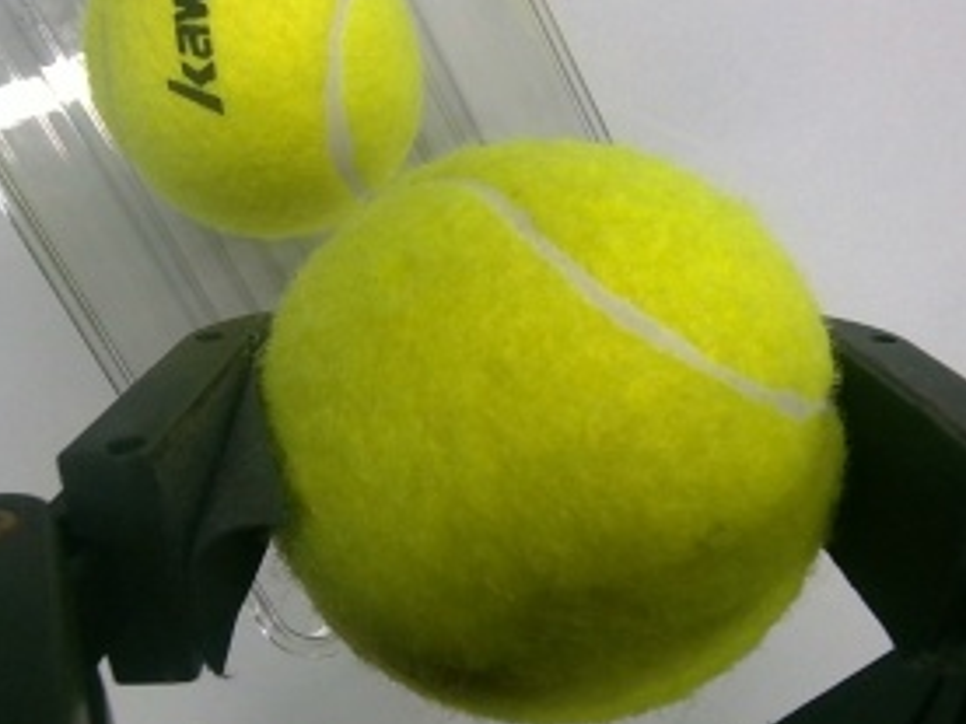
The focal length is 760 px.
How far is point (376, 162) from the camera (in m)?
0.156
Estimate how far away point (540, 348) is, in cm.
7.2
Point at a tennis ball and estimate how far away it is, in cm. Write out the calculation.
Pixel: (253, 85)
Edges: (99, 115), (418, 115)
Size in pixels = 418 − 99 = 319 px
Real size ≈ 6.1 cm
Distance = focal length × real size ÷ size in pixels = 760 × 6.1 ÷ 319 = 14.5 cm
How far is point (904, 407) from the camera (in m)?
0.084
